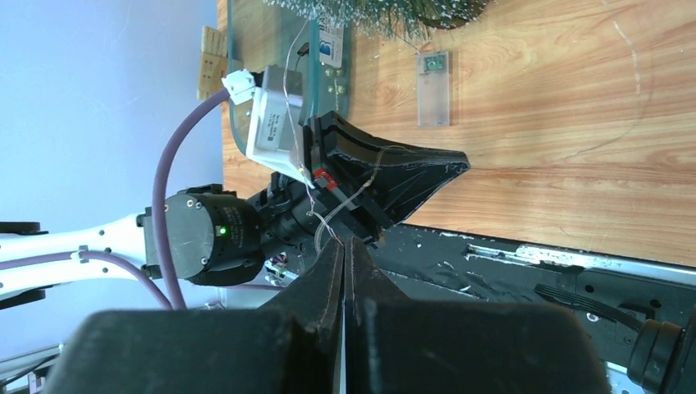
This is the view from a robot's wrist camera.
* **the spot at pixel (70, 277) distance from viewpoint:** 32 cm.
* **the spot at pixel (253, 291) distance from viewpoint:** 76 cm.
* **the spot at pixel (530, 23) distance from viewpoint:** 31 cm.
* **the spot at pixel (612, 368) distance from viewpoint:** 28 cm.
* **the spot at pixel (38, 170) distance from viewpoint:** 69 cm.
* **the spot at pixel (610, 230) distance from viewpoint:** 28 cm.
